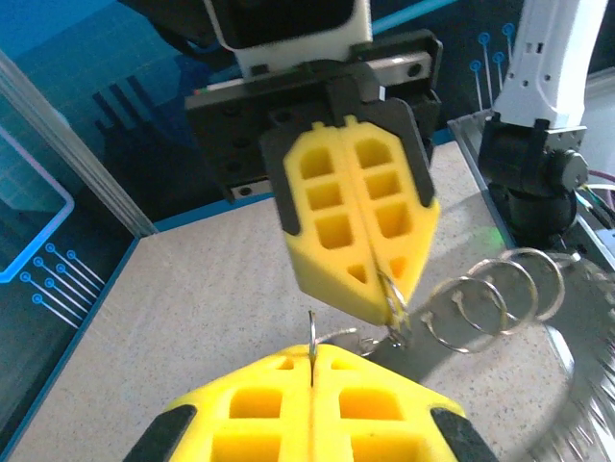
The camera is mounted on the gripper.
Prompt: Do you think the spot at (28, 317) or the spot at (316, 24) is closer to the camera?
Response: The spot at (316, 24)

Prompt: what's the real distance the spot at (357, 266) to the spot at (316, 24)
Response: 0.077 m

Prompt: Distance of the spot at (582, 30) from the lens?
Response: 0.305 m

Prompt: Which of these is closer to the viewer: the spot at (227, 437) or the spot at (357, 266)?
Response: The spot at (227, 437)

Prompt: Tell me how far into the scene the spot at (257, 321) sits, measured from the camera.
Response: 0.521 m

